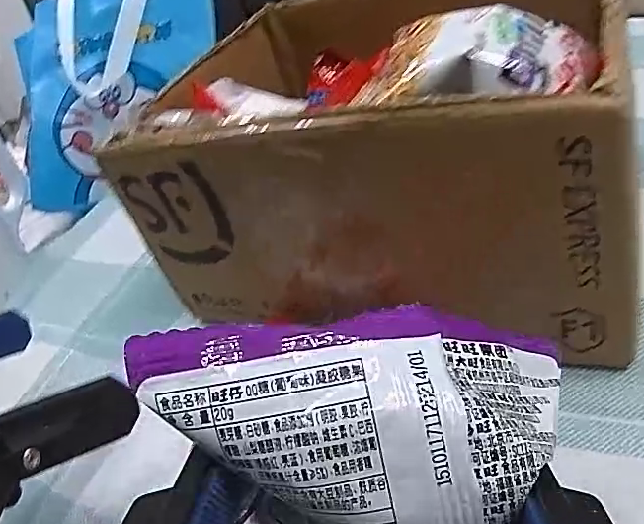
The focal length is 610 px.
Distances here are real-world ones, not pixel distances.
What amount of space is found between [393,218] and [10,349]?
0.18m

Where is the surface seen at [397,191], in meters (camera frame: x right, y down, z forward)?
(0.022, -0.021, 0.178)

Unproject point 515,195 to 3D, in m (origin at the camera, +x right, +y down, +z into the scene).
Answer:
(0.053, -0.019, 0.160)

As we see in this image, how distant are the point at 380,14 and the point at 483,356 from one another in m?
0.25

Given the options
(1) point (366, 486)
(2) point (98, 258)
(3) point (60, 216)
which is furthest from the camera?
(3) point (60, 216)

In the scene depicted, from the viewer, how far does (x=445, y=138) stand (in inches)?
6.20

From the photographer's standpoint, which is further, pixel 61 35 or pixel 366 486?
pixel 61 35

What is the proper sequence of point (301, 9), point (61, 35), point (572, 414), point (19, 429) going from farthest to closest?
point (61, 35) > point (301, 9) > point (572, 414) > point (19, 429)

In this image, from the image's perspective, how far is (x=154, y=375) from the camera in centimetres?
10.3

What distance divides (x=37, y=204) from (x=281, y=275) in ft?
1.68

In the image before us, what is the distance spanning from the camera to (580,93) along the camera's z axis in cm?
13.5

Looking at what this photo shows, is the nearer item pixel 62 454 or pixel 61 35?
pixel 62 454

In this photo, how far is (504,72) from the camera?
0.16 metres

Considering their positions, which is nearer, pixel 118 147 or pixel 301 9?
pixel 118 147

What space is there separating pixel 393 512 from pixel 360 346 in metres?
0.03

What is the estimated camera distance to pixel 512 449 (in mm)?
92

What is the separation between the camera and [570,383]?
19.2 centimetres

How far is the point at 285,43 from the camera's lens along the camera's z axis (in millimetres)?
333

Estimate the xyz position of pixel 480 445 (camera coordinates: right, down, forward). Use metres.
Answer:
(0.025, 0.029, 0.090)

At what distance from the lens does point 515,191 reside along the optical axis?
15.9 centimetres

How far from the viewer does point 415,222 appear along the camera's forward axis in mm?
183

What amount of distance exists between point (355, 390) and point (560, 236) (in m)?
0.10

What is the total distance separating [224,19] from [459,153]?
2082 millimetres
